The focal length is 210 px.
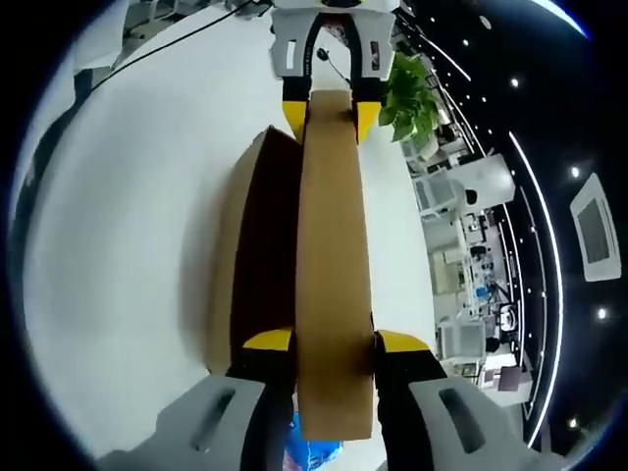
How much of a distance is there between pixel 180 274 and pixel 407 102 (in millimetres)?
656

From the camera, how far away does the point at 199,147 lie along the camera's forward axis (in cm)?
23.1

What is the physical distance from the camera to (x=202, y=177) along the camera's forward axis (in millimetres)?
230

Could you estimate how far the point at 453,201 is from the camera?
2.086 metres

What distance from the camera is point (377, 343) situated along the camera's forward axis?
9.4 cm

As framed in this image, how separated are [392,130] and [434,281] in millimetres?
3141

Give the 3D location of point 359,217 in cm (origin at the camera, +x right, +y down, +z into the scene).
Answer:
(1.9, -1.3, 12.0)

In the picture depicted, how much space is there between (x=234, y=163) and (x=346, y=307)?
0.890 feet

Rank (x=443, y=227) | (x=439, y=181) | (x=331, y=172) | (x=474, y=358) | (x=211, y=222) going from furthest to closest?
(x=443, y=227) > (x=439, y=181) > (x=474, y=358) > (x=211, y=222) > (x=331, y=172)

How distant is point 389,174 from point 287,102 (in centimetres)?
67.2

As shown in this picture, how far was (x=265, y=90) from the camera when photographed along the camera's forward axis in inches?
13.91

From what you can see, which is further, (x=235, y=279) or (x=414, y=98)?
(x=414, y=98)

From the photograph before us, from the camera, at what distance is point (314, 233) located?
114mm

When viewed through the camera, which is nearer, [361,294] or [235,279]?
[361,294]

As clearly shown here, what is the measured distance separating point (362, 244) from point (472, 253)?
5275mm

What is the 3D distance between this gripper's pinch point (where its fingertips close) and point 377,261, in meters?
0.393

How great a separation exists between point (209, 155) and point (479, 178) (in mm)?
5531

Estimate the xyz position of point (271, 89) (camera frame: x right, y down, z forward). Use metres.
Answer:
(-0.128, -0.340, 0.368)

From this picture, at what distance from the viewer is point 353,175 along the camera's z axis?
0.133m

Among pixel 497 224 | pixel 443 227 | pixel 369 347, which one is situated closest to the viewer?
pixel 369 347

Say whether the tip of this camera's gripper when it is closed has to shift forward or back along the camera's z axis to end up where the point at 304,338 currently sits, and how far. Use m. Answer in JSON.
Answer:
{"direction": "back", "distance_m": 0.035}

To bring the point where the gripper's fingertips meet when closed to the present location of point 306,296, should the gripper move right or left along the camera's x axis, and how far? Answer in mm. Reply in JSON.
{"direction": "left", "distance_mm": 22}

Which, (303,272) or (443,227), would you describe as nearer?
(303,272)

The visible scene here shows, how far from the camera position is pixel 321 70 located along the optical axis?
0.595 m

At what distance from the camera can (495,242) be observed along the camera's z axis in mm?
3940

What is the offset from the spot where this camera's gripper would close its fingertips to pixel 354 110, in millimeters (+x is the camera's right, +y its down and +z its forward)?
(12, -168, 27)

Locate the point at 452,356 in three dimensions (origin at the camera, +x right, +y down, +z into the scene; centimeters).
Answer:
(128.2, 120.5, 158.5)
